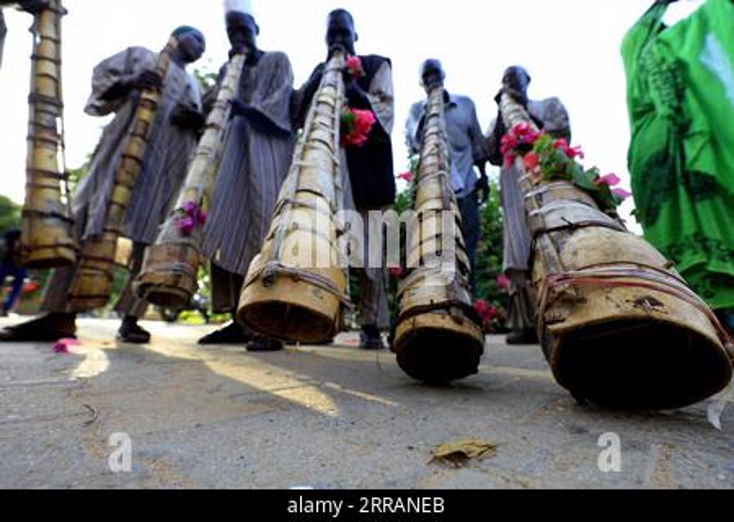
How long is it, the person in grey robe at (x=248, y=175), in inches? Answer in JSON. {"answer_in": 57.9}
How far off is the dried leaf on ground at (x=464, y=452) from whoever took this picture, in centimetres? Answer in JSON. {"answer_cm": 79.2}
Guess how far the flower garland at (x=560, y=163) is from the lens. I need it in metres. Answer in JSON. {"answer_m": 1.429}
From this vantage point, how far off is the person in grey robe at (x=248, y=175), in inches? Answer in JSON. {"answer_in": 96.0}
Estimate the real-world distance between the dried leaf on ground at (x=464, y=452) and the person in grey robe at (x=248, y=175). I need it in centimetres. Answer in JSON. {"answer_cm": 189.6}
